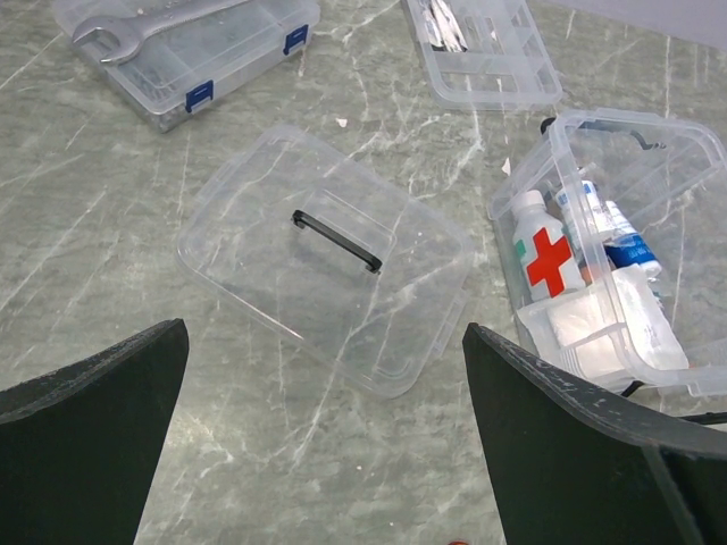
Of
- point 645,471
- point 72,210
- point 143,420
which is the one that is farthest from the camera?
point 72,210

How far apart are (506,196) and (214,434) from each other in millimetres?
341

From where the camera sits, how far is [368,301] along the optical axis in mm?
414

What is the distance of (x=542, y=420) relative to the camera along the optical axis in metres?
0.094

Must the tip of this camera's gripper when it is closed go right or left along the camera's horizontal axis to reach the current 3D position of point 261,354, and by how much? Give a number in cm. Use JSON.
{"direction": "left", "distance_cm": 6.6}

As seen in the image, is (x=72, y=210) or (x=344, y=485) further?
(x=72, y=210)

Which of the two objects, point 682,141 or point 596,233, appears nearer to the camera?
point 596,233

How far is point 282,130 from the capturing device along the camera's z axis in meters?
0.458

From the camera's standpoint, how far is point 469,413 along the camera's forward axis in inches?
15.71

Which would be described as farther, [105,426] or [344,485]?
[344,485]

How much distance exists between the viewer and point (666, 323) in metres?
0.407

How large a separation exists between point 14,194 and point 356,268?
277 millimetres

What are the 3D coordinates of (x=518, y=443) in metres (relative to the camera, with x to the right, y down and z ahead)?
(0.033, 0.037, 0.106)

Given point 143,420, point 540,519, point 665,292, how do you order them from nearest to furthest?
point 540,519
point 143,420
point 665,292

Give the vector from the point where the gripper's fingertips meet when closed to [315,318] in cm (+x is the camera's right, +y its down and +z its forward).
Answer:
(-2.7, 1.9, 24.7)

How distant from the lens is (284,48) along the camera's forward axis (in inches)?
18.25

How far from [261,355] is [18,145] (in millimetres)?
263

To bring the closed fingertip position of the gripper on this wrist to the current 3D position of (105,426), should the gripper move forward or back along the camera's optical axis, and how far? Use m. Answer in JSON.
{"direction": "back", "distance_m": 0.052}

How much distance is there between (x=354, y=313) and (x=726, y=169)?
0.326 m

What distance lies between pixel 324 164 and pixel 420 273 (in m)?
0.135

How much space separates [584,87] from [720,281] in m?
0.294

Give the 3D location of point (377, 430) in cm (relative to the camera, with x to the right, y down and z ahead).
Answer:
(1.0, 12.1, 37.4)

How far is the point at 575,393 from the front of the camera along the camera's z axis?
0.093 meters

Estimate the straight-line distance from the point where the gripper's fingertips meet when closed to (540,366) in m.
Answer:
0.065

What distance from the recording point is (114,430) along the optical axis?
101 millimetres

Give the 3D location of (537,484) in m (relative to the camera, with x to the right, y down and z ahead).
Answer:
(0.034, 0.041, 0.095)

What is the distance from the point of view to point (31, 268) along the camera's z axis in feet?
1.150
